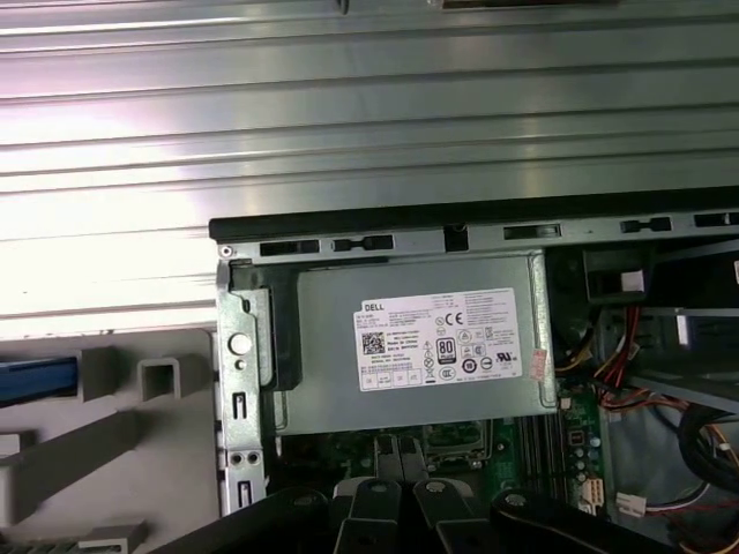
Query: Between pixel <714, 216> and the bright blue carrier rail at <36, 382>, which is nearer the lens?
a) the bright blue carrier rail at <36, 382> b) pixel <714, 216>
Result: b
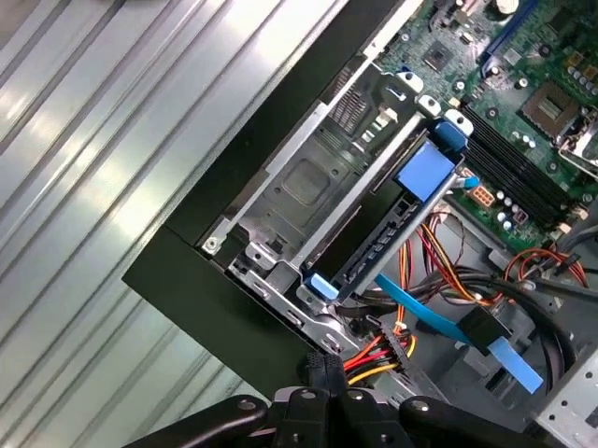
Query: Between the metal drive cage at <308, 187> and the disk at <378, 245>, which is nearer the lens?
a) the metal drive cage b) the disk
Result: b
